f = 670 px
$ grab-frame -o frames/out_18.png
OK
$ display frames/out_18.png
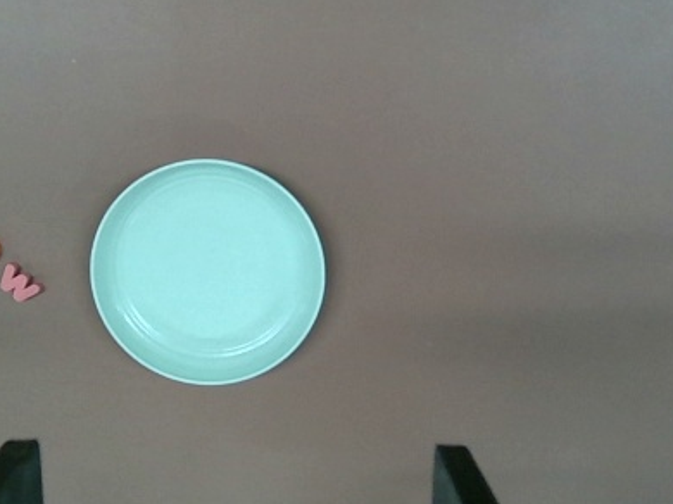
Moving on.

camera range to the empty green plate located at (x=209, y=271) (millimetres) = 579
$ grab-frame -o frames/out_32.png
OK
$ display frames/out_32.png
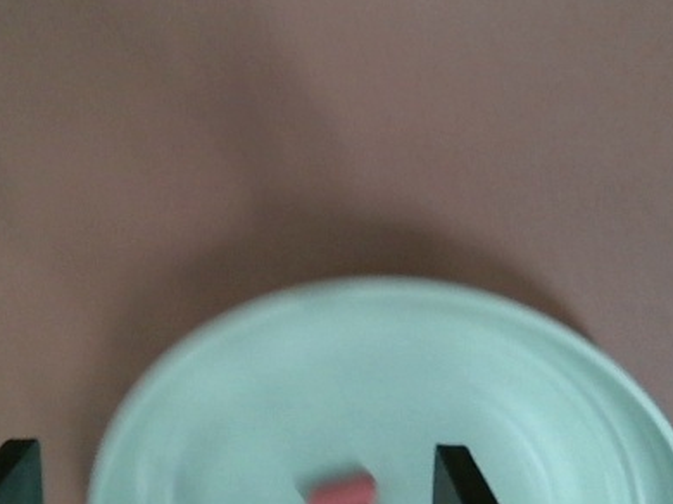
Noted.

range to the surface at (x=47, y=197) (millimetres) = 219
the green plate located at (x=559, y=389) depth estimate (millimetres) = 222
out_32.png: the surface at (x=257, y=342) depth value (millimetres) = 216
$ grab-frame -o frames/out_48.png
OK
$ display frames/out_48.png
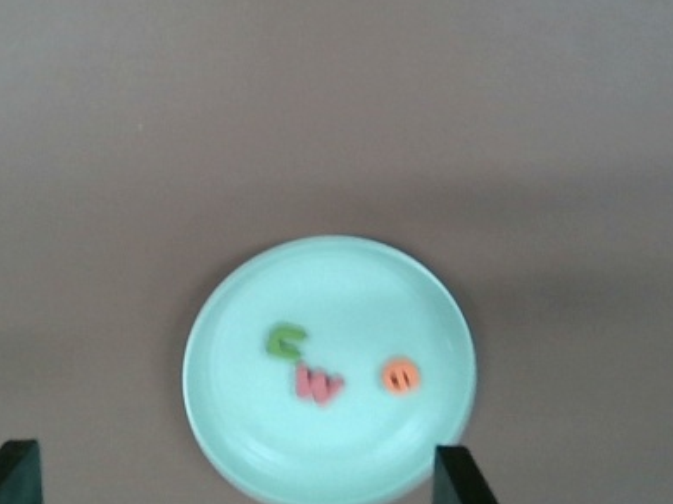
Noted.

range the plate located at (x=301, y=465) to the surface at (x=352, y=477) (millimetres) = 39
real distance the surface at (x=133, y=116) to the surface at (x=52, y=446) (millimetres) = 246
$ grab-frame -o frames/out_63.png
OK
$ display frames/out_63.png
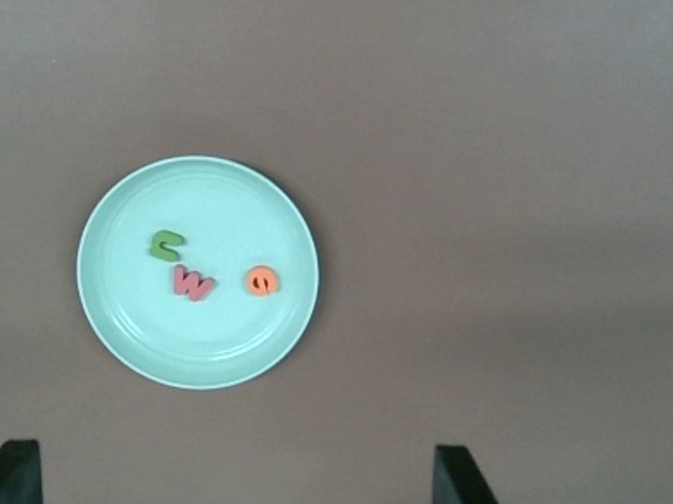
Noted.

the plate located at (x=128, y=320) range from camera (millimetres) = 564
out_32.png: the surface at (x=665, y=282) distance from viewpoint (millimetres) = 220
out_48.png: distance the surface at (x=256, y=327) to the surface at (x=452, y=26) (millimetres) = 240
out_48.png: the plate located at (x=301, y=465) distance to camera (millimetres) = 488
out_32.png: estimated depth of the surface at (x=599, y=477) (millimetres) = 231
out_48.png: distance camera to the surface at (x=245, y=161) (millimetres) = 441
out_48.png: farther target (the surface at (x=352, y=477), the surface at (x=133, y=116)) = surface at (x=352, y=477)
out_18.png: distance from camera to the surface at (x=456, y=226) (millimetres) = 587
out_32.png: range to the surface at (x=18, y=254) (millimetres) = 225
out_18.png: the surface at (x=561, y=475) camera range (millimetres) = 653
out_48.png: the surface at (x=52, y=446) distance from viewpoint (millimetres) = 476
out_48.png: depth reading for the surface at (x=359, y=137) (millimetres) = 445
